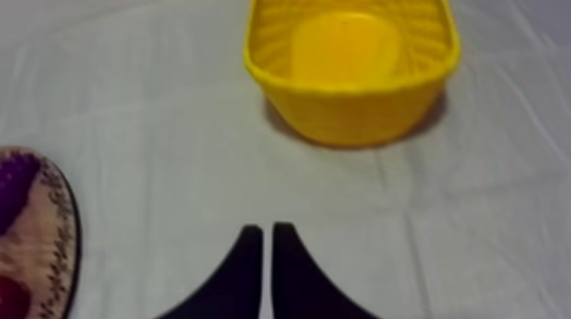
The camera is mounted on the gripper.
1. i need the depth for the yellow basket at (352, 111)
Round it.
Maybe 13 inches.
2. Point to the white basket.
There isn't a white basket in this view.
